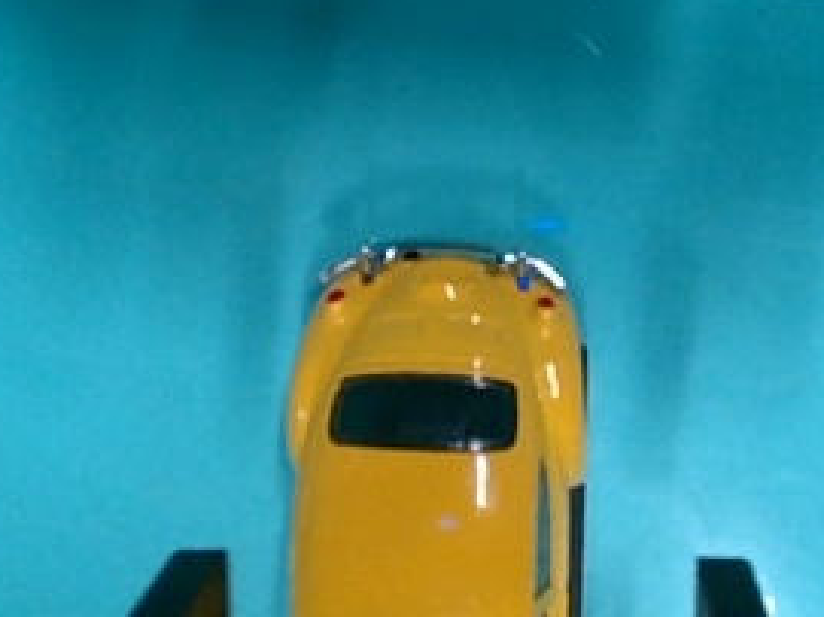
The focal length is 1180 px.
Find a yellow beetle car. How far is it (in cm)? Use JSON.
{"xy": [433, 609], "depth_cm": 15.9}
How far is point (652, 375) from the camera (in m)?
0.197
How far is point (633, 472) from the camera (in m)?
0.197
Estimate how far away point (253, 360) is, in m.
0.199
